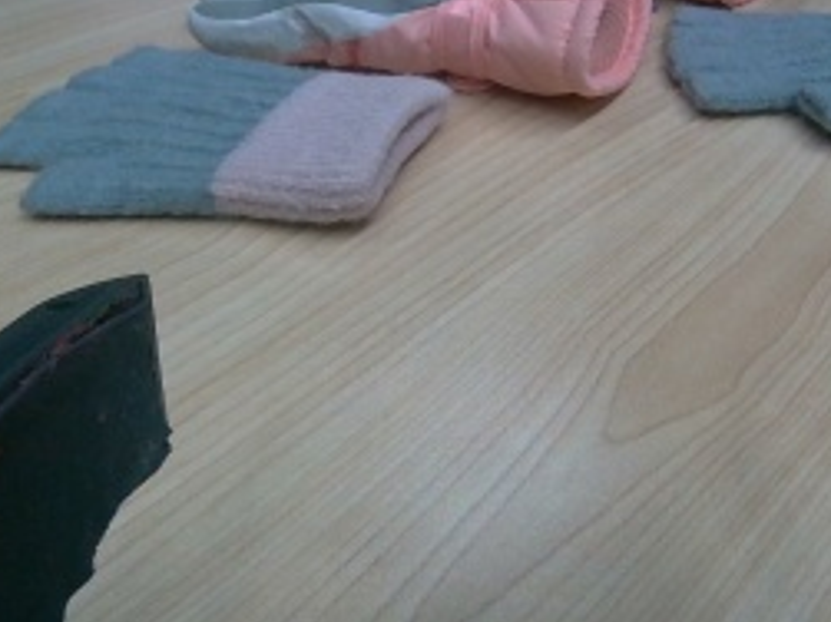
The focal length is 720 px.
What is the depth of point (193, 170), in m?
0.228
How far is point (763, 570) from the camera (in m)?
0.131
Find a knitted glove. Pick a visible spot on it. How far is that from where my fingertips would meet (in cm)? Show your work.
Where the fingertips would meet: pixel (501, 329), depth ≈ 11.4 cm
Knitted glove: pixel (180, 130), depth ≈ 24.8 cm
Forward = object depth − fingertip depth = 24.8 − 11.4 = 13.4 cm
Right of the fingertips ≈ -10.0 cm
Down from the fingertips ≈ -6.0 cm
Distance = √(forward² + right² + down²) = √(13.4² + (-10.0)² + (-6.0)²) = 17.8 cm
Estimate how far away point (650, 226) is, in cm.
21.2
